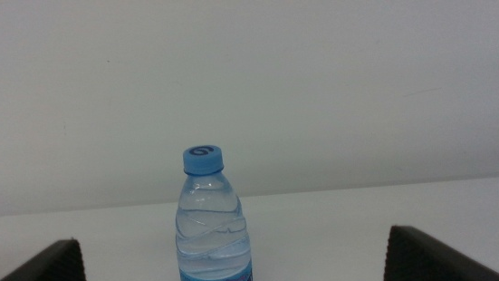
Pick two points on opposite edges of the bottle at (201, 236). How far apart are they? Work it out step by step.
Physical span ≈ 5.9 cm
Opposite edges: (175, 239), (248, 233)
Apparent span = sqrt((248 - 175)^2 + (239 - 233)^2) = 73 px
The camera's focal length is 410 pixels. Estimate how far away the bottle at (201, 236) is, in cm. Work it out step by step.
Depth = focal length * physical span / apparent span = 410 * 5.9 / 73 = 33.1 cm
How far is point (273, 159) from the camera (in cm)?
63.4
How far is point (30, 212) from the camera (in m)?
0.660
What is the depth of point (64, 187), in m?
0.644
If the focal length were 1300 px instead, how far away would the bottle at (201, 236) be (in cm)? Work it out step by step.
Depth = focal length * physical span / apparent span = 1300 * 5.9 / 73 = 105.1 cm
